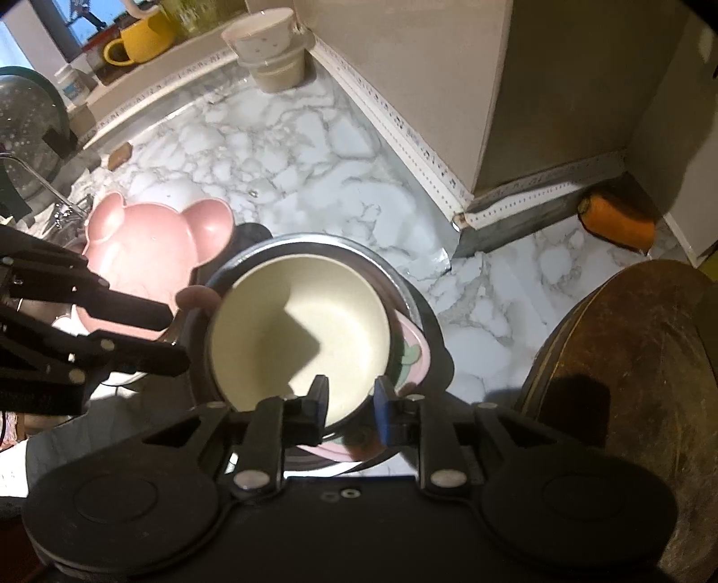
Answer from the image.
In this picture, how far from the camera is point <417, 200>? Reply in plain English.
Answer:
In this image, the depth of point <417, 200> is roughly 31.0 cm.
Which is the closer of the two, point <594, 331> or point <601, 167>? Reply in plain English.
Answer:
Comparing point <594, 331> and point <601, 167>, the smaller distance from the camera belongs to point <594, 331>.
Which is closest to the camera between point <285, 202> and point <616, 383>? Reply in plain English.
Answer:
Between point <285, 202> and point <616, 383>, the one that comes first in depth is point <616, 383>.
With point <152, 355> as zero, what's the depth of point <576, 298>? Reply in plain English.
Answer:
Behind point <152, 355>, at a greater camera distance, sits point <576, 298>, by 13.4 cm.
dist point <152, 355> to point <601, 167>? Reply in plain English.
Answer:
The distance of point <152, 355> from point <601, 167> is about 40.8 cm.
